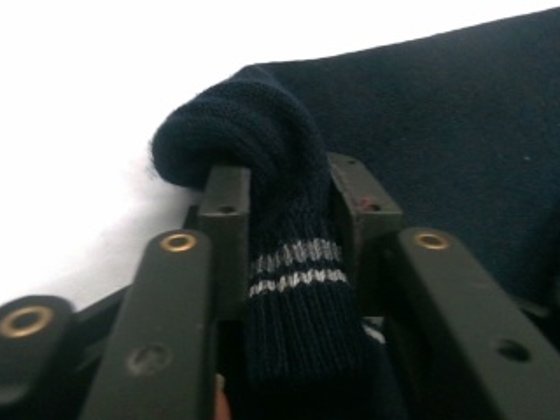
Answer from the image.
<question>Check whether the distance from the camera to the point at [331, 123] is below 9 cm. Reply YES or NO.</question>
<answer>NO</answer>
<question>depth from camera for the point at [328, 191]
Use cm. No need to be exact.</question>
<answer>About 10 cm</answer>
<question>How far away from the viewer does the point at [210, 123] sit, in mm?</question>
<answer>About 102 mm</answer>
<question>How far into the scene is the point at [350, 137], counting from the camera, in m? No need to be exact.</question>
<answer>About 0.16 m</answer>
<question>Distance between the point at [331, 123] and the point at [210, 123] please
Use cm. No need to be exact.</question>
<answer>About 7 cm</answer>
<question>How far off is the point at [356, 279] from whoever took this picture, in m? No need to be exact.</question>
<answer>About 0.09 m</answer>
